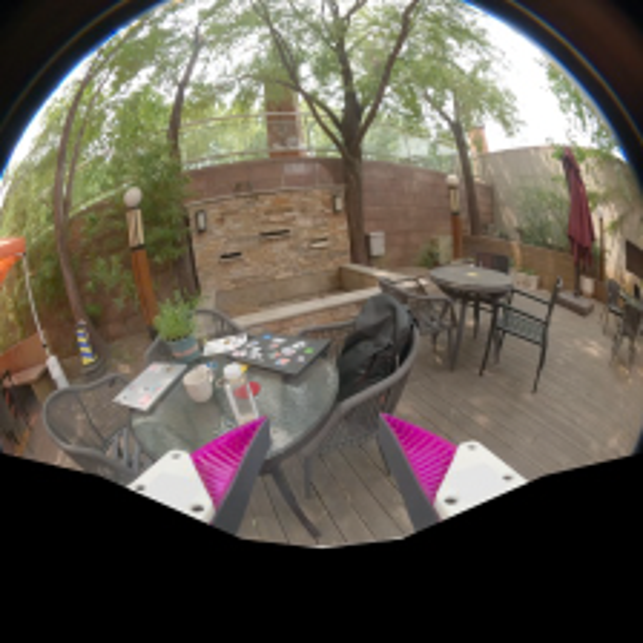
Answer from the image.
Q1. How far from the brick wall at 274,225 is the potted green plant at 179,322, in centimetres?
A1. 316.3 cm

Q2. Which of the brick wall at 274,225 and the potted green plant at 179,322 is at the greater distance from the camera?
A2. The brick wall

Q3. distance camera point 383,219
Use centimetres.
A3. 458.4 cm

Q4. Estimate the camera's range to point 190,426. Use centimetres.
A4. 60.3 cm

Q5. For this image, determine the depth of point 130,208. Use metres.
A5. 2.013 m

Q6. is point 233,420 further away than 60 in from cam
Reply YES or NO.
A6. NO

